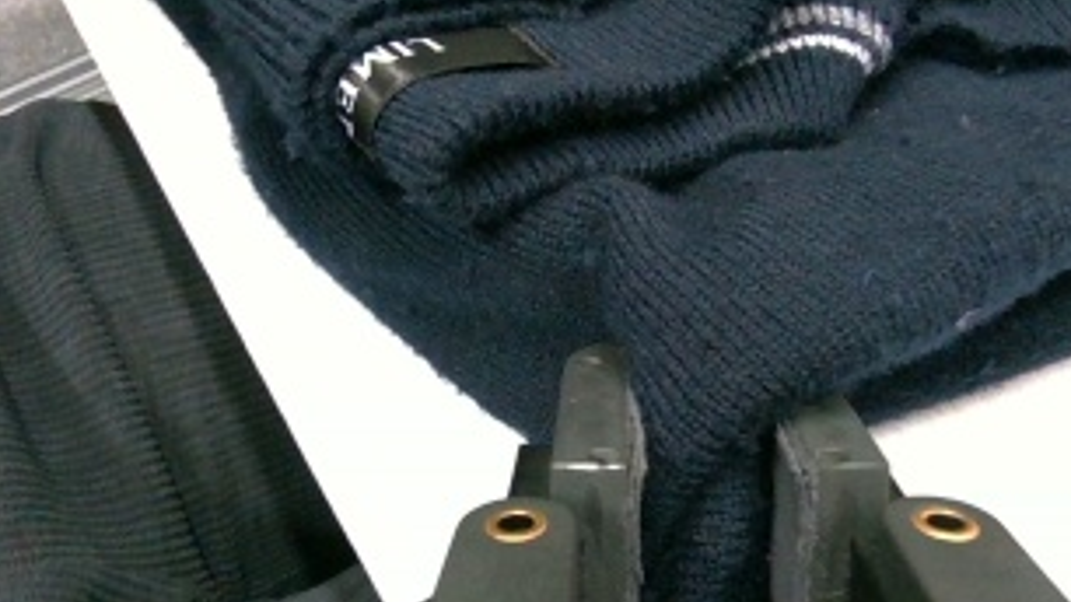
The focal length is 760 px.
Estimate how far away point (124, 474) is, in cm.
21.4
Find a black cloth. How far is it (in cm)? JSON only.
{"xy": [106, 509], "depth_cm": 20.9}
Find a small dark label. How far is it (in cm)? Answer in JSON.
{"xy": [418, 57], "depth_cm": 9.4}
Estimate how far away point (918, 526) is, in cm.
6.7
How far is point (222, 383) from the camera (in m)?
0.230
